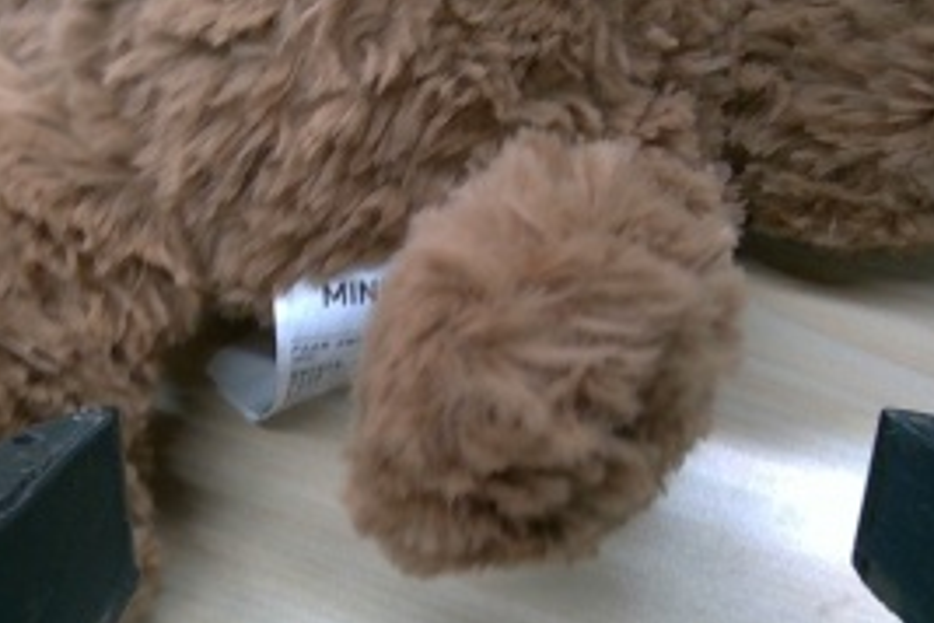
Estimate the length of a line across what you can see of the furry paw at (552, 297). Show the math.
Real span ≈ 5.3 cm
Endpoints: (532, 556), (565, 145)
Span in the image = sqrt((565 - 532)^2 + (556 - 145)^2) = 412 px
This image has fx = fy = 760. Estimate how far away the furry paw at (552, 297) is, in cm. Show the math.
Depth = focal length * real span / span in the image = 760 * 5.3 / 412 = 9.8 cm
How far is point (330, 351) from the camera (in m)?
0.159
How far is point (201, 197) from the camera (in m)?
0.140
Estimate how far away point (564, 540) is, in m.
0.101
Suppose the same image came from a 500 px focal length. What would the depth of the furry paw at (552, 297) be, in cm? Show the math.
Depth = focal length * real span / span in the image = 500 * 5.3 / 412 = 6.4 cm
